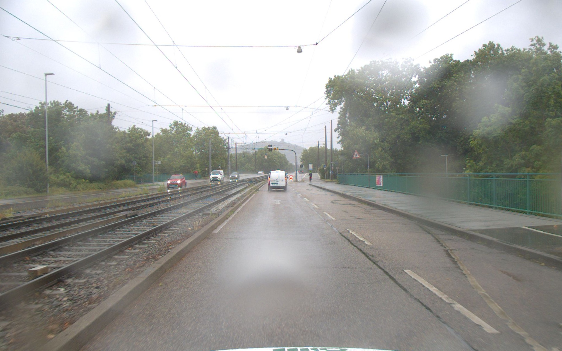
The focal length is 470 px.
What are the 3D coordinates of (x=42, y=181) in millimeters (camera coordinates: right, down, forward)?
(-17460, 591, 34000)

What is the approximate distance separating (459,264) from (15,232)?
39.0 feet

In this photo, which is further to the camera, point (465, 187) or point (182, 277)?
point (465, 187)

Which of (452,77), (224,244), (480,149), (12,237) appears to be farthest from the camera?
(452,77)

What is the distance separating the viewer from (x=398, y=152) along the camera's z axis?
62.2 meters

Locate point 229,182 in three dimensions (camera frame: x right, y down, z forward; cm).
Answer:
(-843, 137, 7036)

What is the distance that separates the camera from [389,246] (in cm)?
1036

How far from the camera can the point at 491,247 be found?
10.2m

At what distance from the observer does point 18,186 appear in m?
32.7

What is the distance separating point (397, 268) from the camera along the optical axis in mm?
7757

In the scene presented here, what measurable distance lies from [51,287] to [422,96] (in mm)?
64120

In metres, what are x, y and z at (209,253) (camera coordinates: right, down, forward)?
(-1.45, 1.46, 8.94)

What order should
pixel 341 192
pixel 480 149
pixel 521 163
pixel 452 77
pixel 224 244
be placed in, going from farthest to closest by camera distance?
pixel 452 77 → pixel 341 192 → pixel 480 149 → pixel 521 163 → pixel 224 244

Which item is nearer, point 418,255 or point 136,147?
point 418,255

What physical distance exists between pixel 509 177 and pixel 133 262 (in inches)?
550

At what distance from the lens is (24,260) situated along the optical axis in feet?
28.5

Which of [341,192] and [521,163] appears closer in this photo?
[521,163]

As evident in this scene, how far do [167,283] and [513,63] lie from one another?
52625 millimetres

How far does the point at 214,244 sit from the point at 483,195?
13.2 meters

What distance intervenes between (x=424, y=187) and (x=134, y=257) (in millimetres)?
21066

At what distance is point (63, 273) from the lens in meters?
7.02

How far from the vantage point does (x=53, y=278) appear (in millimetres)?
6774

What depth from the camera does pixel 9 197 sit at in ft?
98.5
